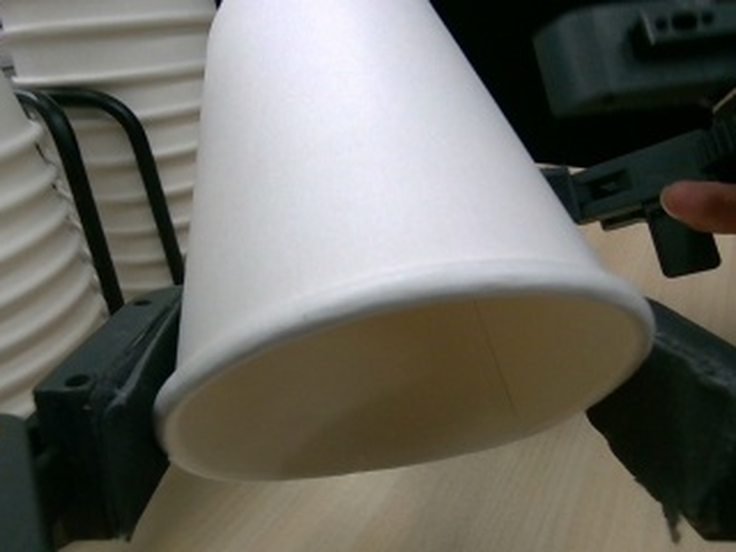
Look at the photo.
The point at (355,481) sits 18cm from the camera.
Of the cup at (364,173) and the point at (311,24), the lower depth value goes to the cup at (364,173).
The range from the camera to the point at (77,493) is 6cm.
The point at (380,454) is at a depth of 10cm.
